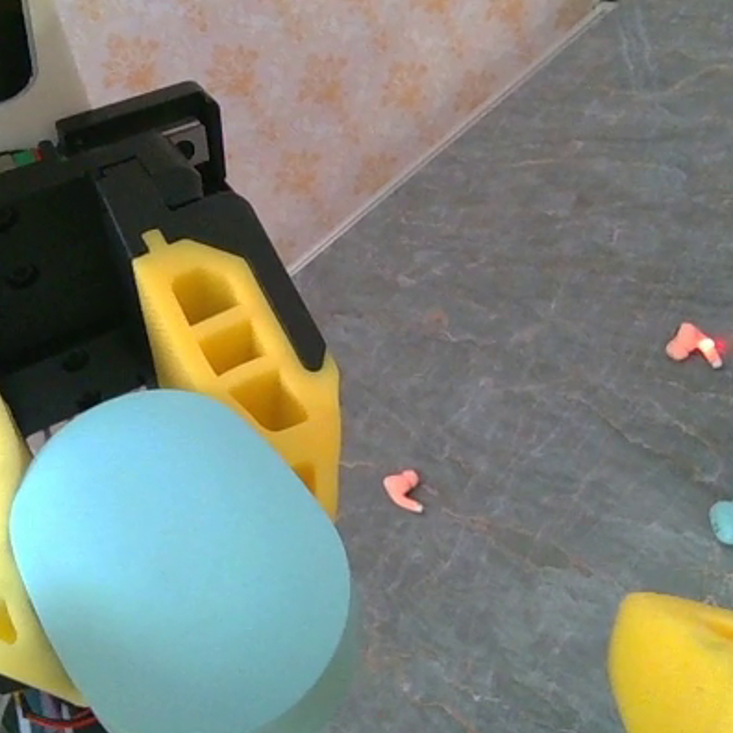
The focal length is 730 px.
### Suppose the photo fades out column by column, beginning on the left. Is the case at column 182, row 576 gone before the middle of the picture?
yes

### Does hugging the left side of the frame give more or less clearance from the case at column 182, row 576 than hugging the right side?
less

